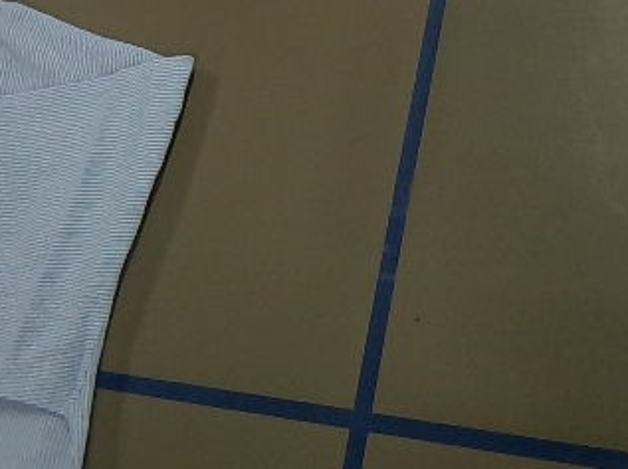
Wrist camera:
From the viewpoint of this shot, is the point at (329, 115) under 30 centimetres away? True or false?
False.
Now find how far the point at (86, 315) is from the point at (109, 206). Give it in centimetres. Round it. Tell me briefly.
About 7 centimetres, straight-line.
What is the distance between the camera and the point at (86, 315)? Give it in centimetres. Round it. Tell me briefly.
It's 53 centimetres away.
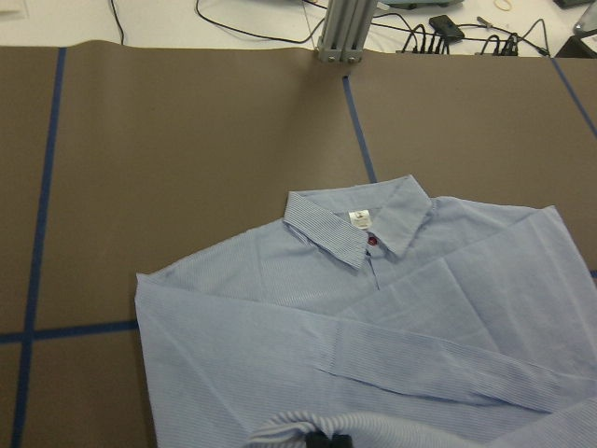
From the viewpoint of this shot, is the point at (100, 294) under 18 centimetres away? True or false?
False.
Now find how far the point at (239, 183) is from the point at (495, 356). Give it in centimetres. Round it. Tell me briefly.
About 36 centimetres, straight-line.
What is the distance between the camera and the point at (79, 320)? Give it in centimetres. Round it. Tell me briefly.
It's 43 centimetres away.
